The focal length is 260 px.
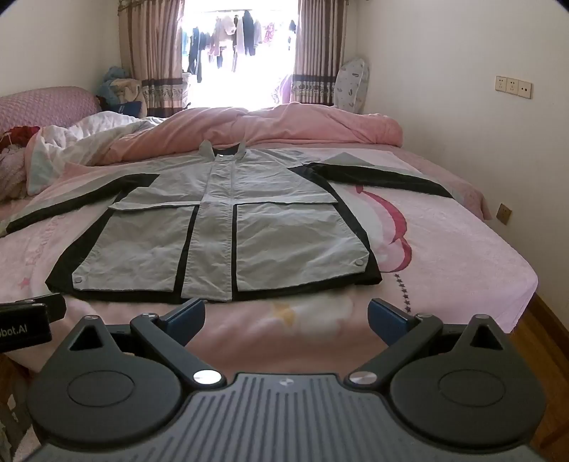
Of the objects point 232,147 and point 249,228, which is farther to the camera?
point 232,147

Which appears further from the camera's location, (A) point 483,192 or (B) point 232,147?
(A) point 483,192

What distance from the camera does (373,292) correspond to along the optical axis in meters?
0.341

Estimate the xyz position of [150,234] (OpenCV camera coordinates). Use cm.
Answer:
(-24.0, -0.5, 42.6)

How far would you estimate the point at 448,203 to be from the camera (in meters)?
0.600

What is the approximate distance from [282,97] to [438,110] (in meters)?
1.968

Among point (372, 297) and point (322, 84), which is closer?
point (372, 297)

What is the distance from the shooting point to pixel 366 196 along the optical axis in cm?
60.6

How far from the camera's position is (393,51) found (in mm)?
1785

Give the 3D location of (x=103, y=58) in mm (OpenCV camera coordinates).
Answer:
(-2070, -2037, 1931)

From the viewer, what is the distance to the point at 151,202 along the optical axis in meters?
0.528

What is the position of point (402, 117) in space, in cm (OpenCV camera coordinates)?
(97.9, -100.6, 191.1)

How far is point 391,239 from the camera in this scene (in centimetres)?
45.4

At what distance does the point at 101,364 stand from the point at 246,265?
1.038 feet

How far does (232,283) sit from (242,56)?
351.5 cm

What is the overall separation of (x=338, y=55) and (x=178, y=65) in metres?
1.745

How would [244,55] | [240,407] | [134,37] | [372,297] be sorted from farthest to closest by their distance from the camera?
[244,55]
[134,37]
[372,297]
[240,407]

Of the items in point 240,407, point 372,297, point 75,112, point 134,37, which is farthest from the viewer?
point 134,37

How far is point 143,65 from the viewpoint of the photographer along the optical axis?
6.613ft

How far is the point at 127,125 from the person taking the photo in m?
1.016

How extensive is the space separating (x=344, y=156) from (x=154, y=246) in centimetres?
63.5

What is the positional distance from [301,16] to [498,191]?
101.76 inches

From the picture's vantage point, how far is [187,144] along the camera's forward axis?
1021 millimetres
